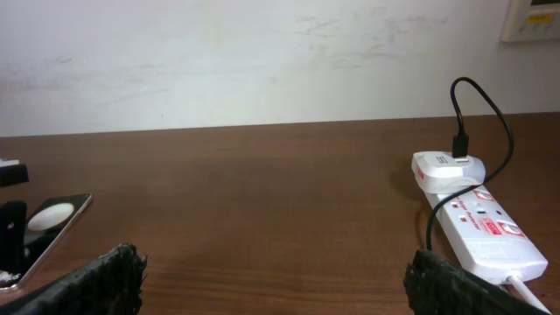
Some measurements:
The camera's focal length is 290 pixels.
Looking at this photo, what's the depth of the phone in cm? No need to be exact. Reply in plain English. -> The phone lies at roughly 40 cm from the camera.
